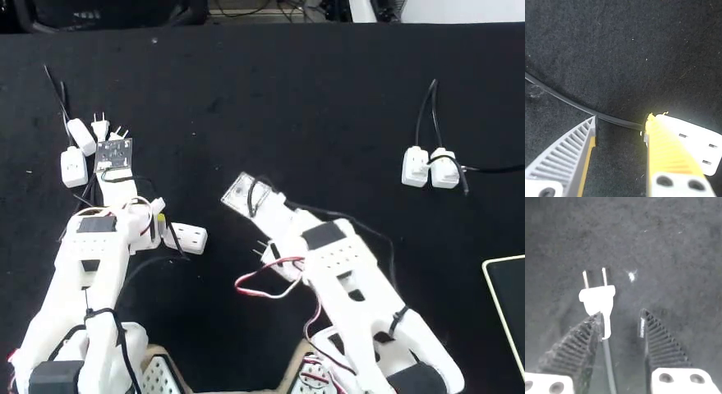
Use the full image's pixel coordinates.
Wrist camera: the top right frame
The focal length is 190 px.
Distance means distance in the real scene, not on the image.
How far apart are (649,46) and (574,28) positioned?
0.055 m

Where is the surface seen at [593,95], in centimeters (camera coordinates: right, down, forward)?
(-2.3, -0.2, 13.7)

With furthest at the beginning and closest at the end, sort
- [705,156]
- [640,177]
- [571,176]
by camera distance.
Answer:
[640,177]
[705,156]
[571,176]

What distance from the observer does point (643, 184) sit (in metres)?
0.148

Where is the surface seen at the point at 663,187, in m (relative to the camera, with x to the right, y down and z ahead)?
(0.015, 0.034, 0.073)

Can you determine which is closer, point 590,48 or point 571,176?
point 571,176

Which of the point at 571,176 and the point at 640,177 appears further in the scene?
the point at 640,177

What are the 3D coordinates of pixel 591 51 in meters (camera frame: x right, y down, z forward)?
(-0.023, -0.034, 0.134)

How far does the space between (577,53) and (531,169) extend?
3.29 inches

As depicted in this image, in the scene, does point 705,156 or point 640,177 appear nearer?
point 705,156

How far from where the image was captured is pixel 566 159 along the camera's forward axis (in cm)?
8.4

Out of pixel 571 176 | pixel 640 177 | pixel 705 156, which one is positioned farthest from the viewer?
pixel 640 177

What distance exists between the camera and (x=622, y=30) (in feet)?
0.441

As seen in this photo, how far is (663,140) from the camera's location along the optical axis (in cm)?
10.4

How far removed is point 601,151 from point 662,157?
6.2 centimetres

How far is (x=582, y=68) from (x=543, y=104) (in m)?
0.039

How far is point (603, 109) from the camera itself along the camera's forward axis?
139 millimetres

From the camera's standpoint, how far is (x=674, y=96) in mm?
143

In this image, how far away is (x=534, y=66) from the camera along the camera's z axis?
13.1cm

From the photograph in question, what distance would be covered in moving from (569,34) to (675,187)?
0.375 ft

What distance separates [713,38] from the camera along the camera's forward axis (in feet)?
0.464

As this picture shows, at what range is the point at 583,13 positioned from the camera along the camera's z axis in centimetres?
13.1
